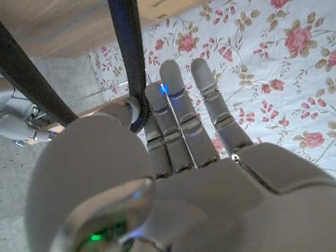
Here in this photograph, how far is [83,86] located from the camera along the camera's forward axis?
35.44 inches

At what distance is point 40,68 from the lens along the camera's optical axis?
726mm

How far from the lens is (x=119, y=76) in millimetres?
812

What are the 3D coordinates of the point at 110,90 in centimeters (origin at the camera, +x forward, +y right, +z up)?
(87.0, -32.3, 18.1)

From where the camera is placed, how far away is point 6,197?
602 millimetres

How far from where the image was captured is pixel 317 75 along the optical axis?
1.476 ft

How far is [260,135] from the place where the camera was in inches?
22.17

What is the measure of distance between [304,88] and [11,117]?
2.445 feet

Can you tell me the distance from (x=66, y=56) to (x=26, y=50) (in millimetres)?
213

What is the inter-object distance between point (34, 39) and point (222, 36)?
25.07 inches

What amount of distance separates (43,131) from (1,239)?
0.574m

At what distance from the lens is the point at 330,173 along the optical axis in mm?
493

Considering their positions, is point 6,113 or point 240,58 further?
point 240,58

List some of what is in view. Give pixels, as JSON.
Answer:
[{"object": "belt", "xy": [128, 48]}]

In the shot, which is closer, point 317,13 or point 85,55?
point 317,13

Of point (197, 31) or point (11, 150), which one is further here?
point (11, 150)

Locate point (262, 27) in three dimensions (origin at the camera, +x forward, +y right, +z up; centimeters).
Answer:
(48.1, 28.6, 27.2)

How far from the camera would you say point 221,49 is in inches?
21.67
